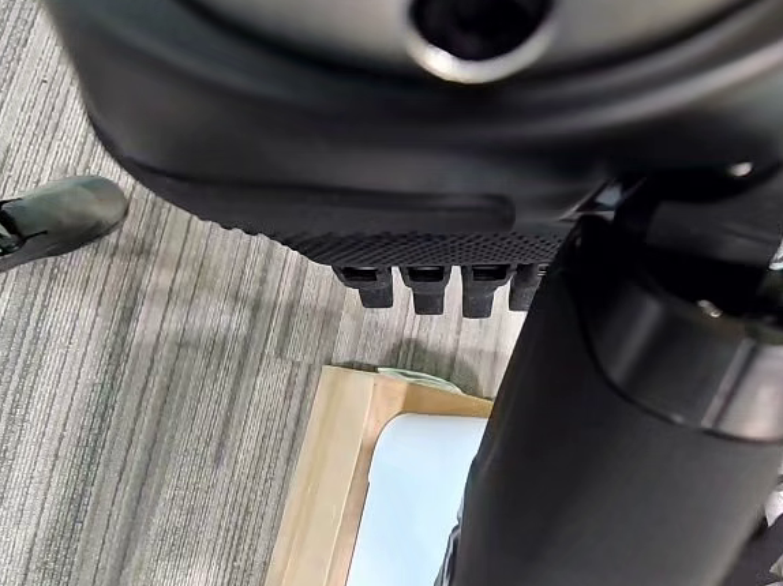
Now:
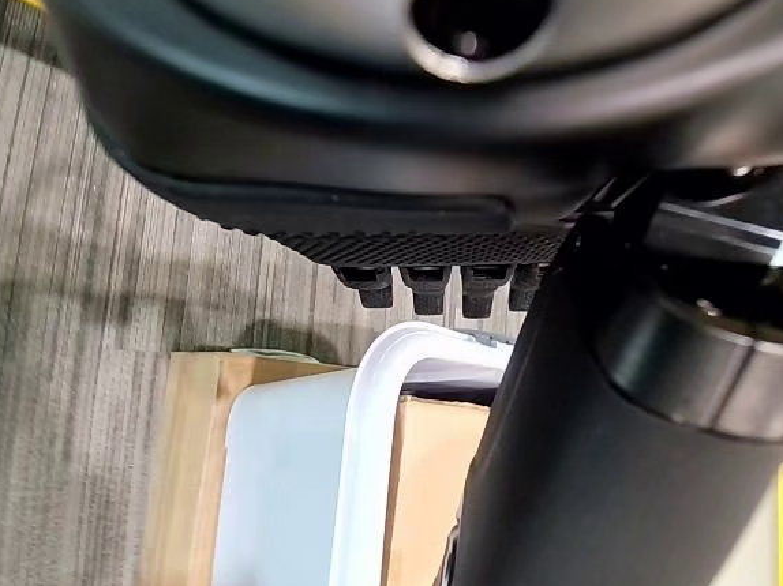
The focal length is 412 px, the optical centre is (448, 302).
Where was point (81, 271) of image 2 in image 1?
[255, 278]
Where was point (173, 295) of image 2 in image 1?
[332, 307]
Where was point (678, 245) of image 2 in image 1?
on the gripper
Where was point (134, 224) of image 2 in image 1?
hidden
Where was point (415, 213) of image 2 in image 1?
on the gripper
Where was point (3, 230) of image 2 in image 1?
[193, 232]
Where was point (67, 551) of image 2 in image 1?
[203, 556]
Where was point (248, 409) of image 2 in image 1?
[393, 453]
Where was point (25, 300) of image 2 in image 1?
[203, 301]
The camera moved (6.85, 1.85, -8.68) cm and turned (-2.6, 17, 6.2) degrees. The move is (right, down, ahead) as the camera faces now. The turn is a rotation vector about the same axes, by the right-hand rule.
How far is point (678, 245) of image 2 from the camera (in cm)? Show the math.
Match in image 1: it moves with the camera, so can't triangulate
Depth by eye ≈ 5.8 cm
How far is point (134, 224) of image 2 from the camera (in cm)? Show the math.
Match in image 1: hidden, so can't triangulate
Depth by eye ≈ 54.2 cm
